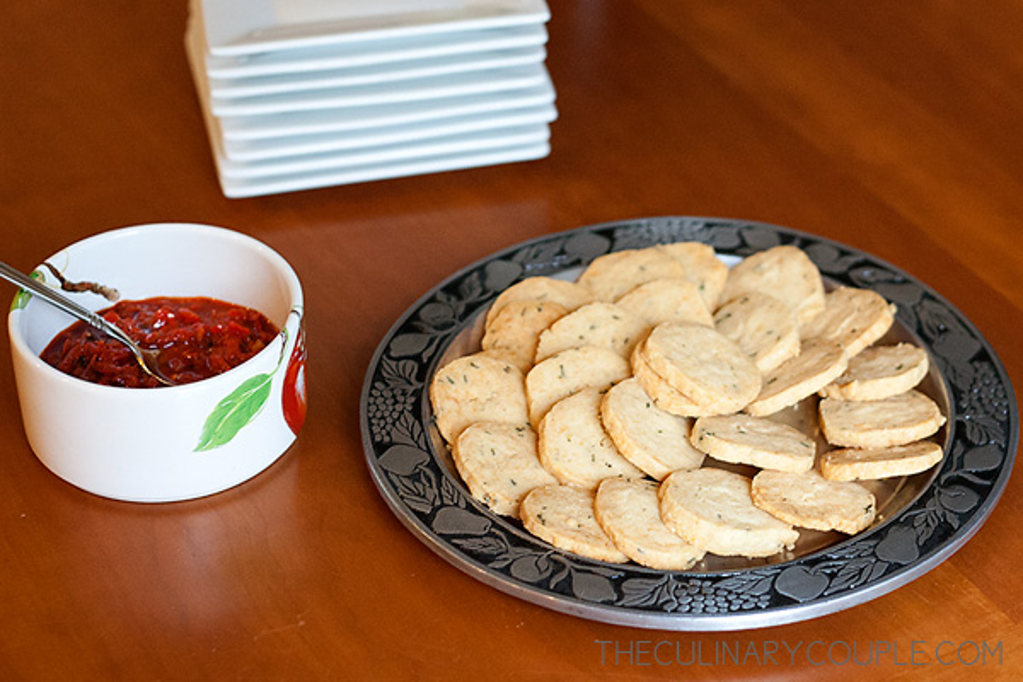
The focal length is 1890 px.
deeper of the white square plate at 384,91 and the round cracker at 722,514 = white square plate
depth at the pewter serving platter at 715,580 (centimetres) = 80
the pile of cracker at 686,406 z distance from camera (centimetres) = 86
